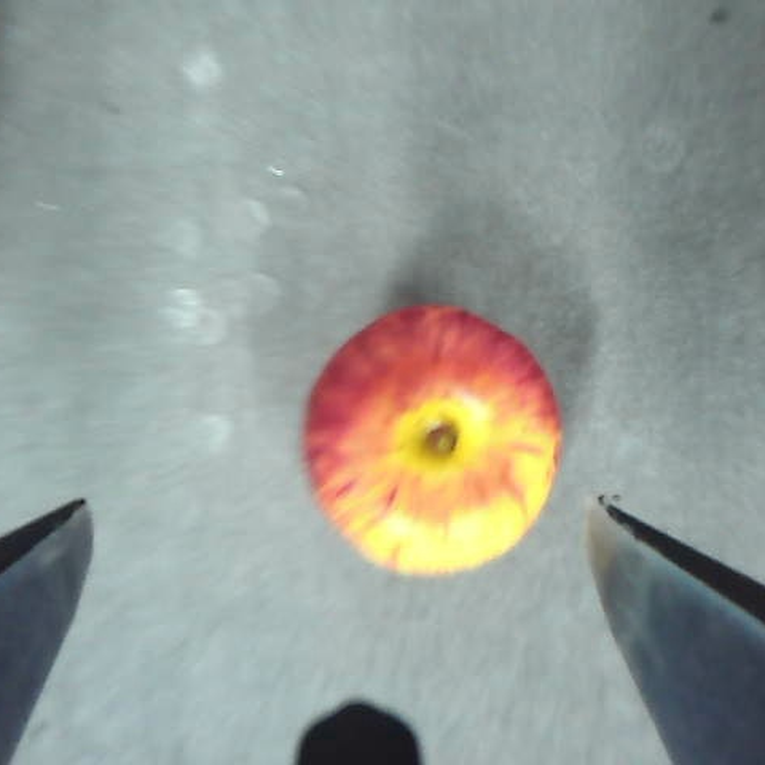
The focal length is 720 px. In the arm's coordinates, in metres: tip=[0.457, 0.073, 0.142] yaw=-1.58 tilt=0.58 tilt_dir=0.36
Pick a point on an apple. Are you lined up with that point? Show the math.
Apple: at (434, 439)
Going straight down, the gripper lands at: (393, 513)
Gap right in the image ≈ 0.011 m
Gap up in the image ≈ 0.019 m
Image right, in the arm's axes = (cos(yaw), sin(yaw)) = (cos(-1.58), sin(-1.58)) = (-0.009, -1.000)
Image up, in the arm's axes = (-sin(yaw), cos(yaw)) = (1.000, -0.009)
Move = gap right × image right + gap up × image up = 0.011 × (-0.009, -1.000) + 0.019 × (1.000, -0.009) = (0.019, -0.011) m
Goal = tip + move = (0.457, 0.073) + (0.019, -0.011) = (0.476, 0.062) m
Length of the move = √(0.019² + (-0.011)²) = 0.022 m
Lined up (within 0.02 m)? 0.022 ≥ 0.02, so no
